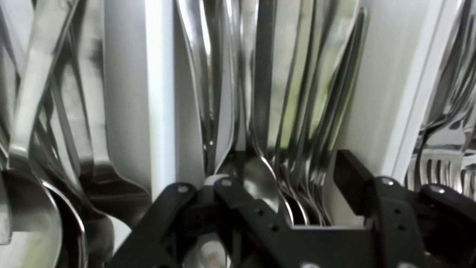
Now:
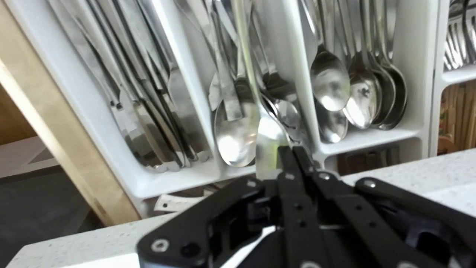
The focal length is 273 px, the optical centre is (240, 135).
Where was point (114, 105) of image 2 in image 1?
out of view
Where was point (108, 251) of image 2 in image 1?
out of view
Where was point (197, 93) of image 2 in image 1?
out of view
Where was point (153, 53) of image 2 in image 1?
out of view
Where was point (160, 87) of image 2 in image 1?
out of view
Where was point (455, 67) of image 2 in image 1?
hidden
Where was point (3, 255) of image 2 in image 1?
out of view
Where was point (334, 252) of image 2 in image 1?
on the gripper
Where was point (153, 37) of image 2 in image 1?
out of view
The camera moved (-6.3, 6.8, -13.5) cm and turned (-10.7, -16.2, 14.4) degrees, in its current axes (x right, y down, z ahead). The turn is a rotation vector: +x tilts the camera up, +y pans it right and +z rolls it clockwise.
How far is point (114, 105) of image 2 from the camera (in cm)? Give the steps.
Same point in image 1: out of view, so can't triangulate
Depth by eye ≈ 31.9 cm
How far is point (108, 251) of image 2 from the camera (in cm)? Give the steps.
Same point in image 1: out of view, so can't triangulate
Depth by eye ≈ 23.7 cm
